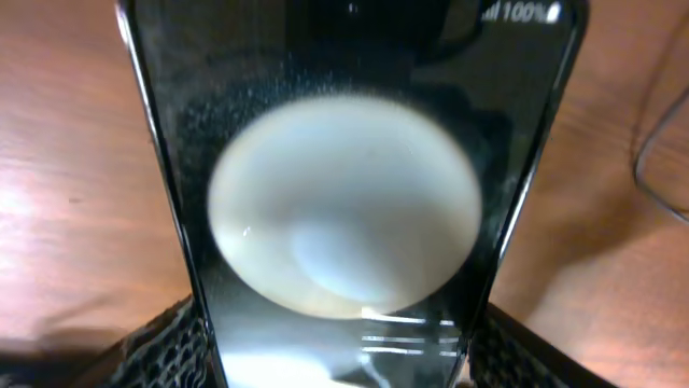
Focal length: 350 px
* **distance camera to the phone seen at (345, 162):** 7.0 cm
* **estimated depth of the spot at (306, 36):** 6.1 cm
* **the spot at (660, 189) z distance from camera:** 35.9 cm
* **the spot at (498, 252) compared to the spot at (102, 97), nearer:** the spot at (498, 252)
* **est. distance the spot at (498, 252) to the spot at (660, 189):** 40.2 cm
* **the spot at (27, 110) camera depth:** 23.3 cm
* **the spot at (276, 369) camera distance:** 9.9 cm
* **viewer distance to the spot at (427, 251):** 7.9 cm
